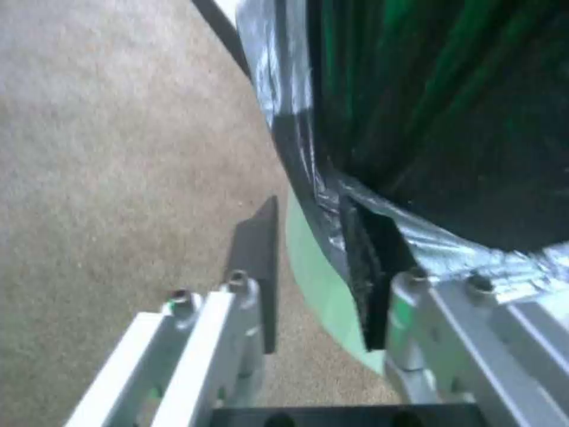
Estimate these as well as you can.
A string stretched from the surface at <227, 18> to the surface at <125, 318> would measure 68.3 centimeters.
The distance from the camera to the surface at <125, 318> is 34.1 centimeters.
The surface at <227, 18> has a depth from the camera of 80.2 centimeters.
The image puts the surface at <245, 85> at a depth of 72.7 centimeters.
